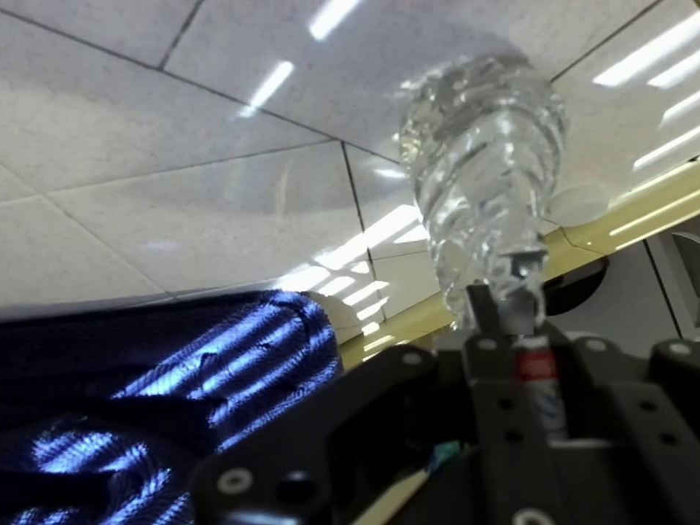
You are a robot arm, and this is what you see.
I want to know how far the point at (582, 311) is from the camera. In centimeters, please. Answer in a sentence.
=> The z-distance from the camera to the point at (582, 311) is 145.5 cm.
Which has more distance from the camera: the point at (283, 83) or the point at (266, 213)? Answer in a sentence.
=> Of the point at (266, 213) and the point at (283, 83), the one with the larger depth is the point at (266, 213).
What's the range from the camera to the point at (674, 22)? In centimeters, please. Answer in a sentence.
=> The camera is separated from the point at (674, 22) by 16.2 cm.
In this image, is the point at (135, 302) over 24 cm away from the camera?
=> Yes
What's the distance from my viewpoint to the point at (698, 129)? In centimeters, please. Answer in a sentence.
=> The camera is separated from the point at (698, 129) by 21.6 cm.
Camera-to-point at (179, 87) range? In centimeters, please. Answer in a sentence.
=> Measured from the camera, the point at (179, 87) is 16.5 cm away.
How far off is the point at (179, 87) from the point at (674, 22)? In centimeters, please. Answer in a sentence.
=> Measured in 3D, the distance from the point at (674, 22) to the point at (179, 87) is 15.5 cm.
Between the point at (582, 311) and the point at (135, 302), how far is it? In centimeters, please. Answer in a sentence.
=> The distance of the point at (135, 302) from the point at (582, 311) is about 139.5 cm.
